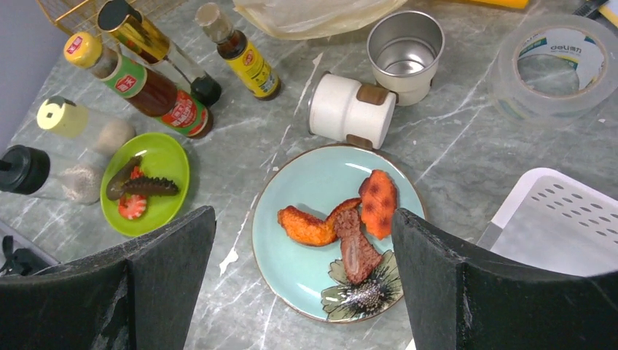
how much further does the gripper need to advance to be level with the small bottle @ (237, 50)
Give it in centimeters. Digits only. 24.6
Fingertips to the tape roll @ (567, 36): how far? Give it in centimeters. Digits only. 36.4
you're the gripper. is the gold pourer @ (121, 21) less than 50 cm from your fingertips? yes
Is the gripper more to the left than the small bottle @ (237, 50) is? no
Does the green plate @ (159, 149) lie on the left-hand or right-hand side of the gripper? left
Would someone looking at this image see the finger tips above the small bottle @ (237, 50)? no
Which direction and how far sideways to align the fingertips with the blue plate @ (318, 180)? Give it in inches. 0.4 right
